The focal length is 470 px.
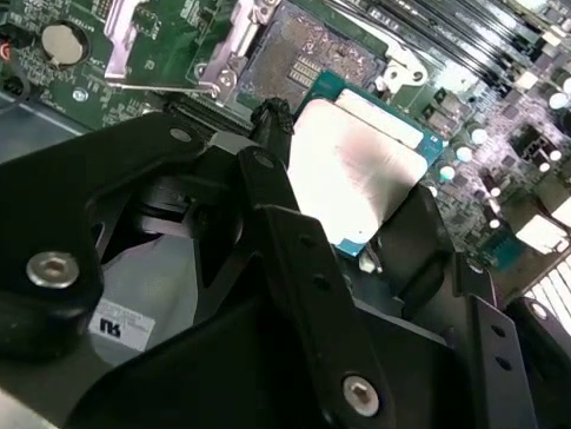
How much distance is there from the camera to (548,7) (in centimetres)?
20.6

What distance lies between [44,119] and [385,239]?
199 millimetres

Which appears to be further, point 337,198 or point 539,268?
point 539,268

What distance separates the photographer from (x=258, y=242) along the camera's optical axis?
0.090 metres

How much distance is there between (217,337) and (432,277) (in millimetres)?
72

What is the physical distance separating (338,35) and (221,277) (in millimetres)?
162

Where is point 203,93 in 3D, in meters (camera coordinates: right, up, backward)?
(-0.043, 0.063, -0.246)

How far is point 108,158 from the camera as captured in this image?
0.090 m

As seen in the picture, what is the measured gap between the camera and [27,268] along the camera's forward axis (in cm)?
6.4

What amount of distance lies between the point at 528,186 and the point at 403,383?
0.222 meters

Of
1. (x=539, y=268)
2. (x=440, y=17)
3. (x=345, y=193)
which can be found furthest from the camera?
(x=539, y=268)

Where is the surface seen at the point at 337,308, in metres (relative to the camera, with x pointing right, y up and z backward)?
(0.009, -0.015, -0.077)

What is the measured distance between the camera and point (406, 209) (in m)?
0.151

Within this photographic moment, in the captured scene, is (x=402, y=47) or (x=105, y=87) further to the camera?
(x=105, y=87)

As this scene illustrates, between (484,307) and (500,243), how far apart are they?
0.660 ft

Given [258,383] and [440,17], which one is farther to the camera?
[440,17]

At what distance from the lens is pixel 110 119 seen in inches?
10.30

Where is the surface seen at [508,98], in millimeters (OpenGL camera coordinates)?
(114, 60, -231)

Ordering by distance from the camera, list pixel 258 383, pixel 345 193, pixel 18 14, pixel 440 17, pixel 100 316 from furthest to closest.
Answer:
pixel 18 14, pixel 440 17, pixel 100 316, pixel 345 193, pixel 258 383

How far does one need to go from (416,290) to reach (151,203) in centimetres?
7.4

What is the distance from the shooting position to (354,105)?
13.8cm

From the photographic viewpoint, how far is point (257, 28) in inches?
8.66

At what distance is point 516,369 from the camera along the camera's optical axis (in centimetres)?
8.5
